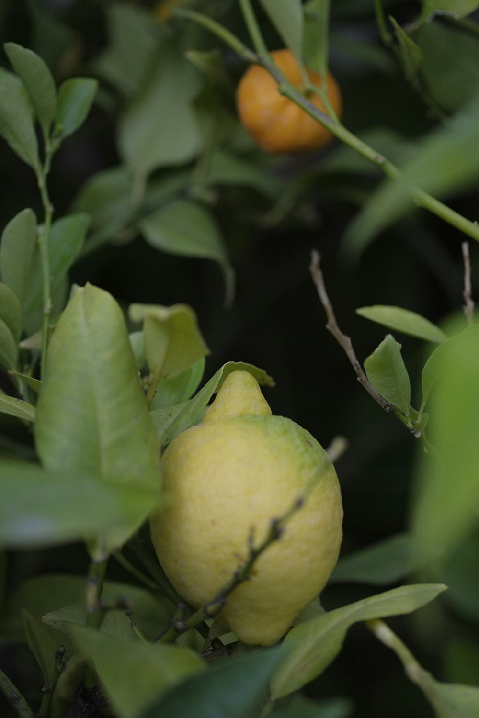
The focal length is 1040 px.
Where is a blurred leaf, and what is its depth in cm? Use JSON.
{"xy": [96, 403], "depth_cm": 34.8}
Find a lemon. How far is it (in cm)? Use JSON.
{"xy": [243, 511], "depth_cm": 35.6}
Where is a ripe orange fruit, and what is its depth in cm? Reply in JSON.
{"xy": [281, 110], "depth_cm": 55.8}
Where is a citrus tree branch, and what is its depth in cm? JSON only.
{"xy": [338, 331], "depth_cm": 42.8}
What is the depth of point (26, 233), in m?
0.453
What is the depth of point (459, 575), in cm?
56.5
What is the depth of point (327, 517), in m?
0.369
